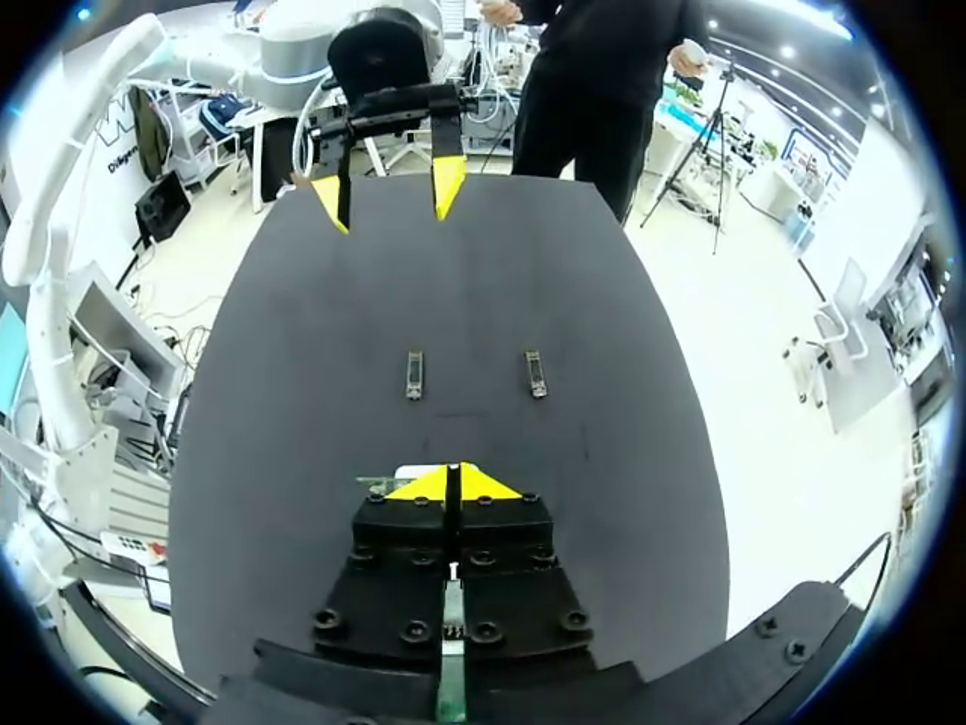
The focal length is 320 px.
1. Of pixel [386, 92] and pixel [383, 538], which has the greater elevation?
Pixel [386, 92].
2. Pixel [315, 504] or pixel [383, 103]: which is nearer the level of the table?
Pixel [315, 504].
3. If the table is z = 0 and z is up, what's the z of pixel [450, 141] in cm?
About 22.3cm.
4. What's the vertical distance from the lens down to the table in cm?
About 30.6cm.
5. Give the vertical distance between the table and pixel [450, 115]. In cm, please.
About 23.5cm.
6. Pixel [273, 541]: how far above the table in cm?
About 0.0cm.
